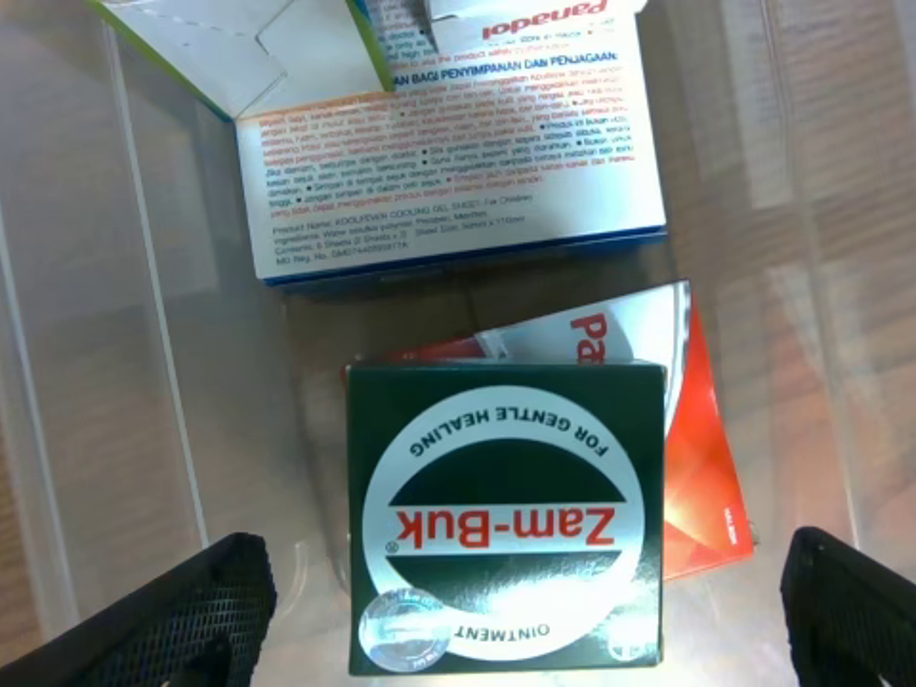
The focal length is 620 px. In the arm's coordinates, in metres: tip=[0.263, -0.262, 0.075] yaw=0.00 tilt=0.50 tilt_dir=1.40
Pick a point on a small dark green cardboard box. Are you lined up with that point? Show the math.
Small dark green cardboard box: pixel (504, 458)
Where the gripper would land: (494, 521)
Offset right in the image ~ 0.002 m
Offset up in the image ~ 0.012 m
Image right, in the arm's axes = (cos(yaw), sin(yaw)) = (cos(0.00), sin(0.00)) = (1.000, 0.000)
Image up, in the arm's axes = (-sin(yaw), cos(yaw)) = (0.000, 1.000)
Move = offset right * image right + offset up * image up = 0.002 * (1.000, 0.000) + 0.012 * (0.000, 1.000) = (0.002, 0.012) m
Target = tip + move = (0.263, -0.262) + (0.002, 0.012) = (0.265, -0.250) m
Distance to move = sqrt(0.002**2 + 0.012**2) = 0.012 m
Lined up (within 0.02 m)? 0.012 < 0.02, so yes
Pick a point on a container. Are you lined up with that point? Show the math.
Container: pixel (166, 365)
Where the gripper would land: (494, 521)
Offset right in the image ~ -0.089 m
Offset up in the image ~ 0.030 m
Image right, in the arm's axes = (cos(yaw), sin(yaw)) = (cos(0.00), sin(0.00)) = (1.000, 0.000)
Image up, in the arm's axes = (-sin(yaw), cos(yaw)) = (0.000, 1.000)
Move = offset right * image right + offset up * image up = -0.089 * (1.000, 0.000) + 0.030 * (0.000, 1.000) = (-0.089, 0.030) m
Target = tip + move = (0.263, -0.262) + (-0.089, 0.030) = (0.174, -0.232) m
Distance to move = sqrt((-0.089)**2 + 0.030**2) = 0.094 m
Lined up (within 0.02 m)? 0.094 >= 0.02, so no
